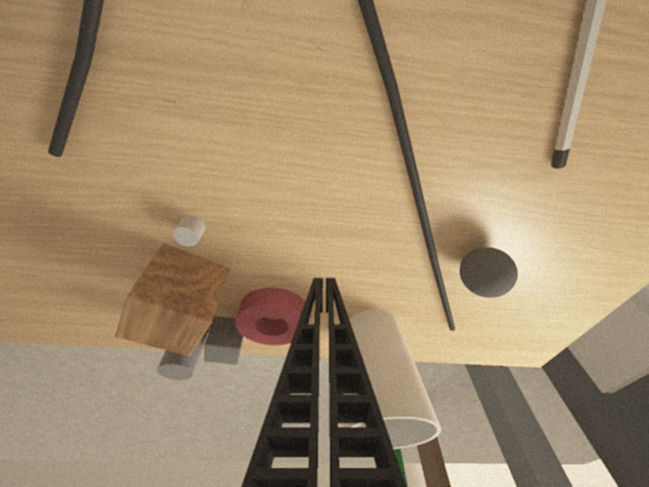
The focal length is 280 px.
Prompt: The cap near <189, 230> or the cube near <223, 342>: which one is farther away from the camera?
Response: That would be the cube.

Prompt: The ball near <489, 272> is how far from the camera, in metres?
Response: It's about 0.199 m away.

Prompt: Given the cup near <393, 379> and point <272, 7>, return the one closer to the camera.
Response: Point <272, 7>, by the look of it.

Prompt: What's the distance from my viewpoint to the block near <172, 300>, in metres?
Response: Maybe 0.189 m.

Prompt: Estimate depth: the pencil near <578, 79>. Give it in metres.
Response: I'd estimate 0.144 m.

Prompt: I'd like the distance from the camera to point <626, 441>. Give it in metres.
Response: Estimated at 1.433 m.

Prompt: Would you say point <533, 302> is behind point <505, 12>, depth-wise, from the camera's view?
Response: Yes.

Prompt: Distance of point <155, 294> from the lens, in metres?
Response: About 0.185 m from the camera.

